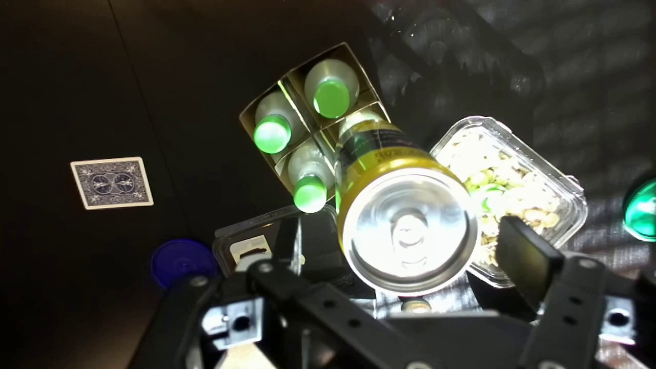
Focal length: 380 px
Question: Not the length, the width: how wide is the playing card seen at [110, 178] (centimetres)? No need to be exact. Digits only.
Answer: 6

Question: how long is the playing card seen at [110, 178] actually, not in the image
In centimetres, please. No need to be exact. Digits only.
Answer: 9

